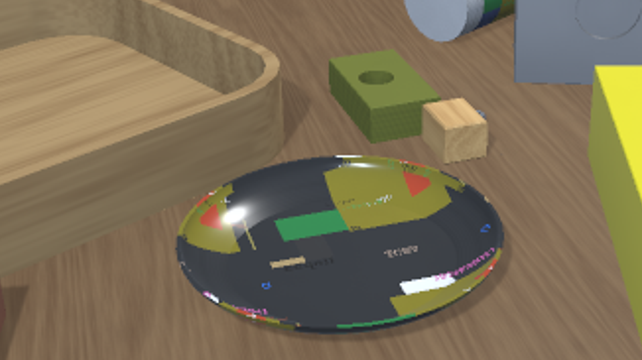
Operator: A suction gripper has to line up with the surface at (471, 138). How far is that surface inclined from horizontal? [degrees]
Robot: 90
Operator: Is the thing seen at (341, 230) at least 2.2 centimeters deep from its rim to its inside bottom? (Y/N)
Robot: N
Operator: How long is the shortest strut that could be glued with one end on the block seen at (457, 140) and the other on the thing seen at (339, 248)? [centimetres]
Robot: 2.9
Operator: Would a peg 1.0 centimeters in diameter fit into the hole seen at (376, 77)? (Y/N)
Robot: Y
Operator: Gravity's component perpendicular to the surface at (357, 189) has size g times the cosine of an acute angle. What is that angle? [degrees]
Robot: 26
